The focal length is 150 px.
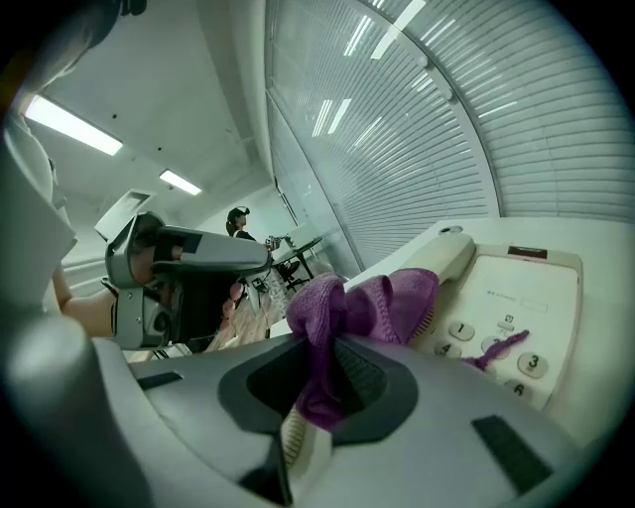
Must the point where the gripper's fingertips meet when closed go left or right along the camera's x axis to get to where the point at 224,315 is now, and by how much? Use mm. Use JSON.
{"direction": "left", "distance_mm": 84}

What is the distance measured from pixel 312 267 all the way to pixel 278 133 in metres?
2.77

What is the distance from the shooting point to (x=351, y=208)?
99.5 cm

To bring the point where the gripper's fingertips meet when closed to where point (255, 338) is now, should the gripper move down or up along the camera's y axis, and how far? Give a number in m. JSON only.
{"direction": "down", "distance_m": 1.146}

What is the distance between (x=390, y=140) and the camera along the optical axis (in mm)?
439

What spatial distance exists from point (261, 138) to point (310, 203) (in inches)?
71.81

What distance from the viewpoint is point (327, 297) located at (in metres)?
0.10

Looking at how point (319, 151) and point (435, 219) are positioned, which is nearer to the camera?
point (435, 219)

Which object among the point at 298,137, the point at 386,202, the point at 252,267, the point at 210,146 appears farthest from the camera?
the point at 210,146

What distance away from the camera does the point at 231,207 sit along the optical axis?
3906 millimetres

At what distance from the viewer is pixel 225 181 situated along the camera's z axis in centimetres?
374.6

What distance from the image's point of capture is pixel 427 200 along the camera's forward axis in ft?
1.48

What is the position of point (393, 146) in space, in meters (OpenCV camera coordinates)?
(0.270, -0.409, 0.444)

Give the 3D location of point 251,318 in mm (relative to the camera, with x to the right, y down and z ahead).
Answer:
(-1325, 1194, 2658)

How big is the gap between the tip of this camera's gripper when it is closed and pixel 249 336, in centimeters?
256.7

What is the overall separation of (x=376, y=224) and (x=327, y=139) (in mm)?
593

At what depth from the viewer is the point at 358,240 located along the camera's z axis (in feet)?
3.79

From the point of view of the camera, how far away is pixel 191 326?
10.6 centimetres

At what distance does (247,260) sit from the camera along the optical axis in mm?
125

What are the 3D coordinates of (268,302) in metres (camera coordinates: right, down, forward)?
(-1.073, 0.931, 2.983)

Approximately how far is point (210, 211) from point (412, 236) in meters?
4.98

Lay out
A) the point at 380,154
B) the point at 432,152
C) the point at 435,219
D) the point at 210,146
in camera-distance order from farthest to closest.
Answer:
the point at 210,146 → the point at 380,154 → the point at 435,219 → the point at 432,152

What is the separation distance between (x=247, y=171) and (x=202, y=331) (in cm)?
501.2

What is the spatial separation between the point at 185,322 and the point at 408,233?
761 mm

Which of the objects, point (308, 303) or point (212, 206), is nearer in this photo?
point (308, 303)

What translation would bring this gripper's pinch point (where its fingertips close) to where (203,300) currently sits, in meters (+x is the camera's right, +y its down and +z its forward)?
(-0.101, -0.013, 0.010)

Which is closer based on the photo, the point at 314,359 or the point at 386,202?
the point at 314,359
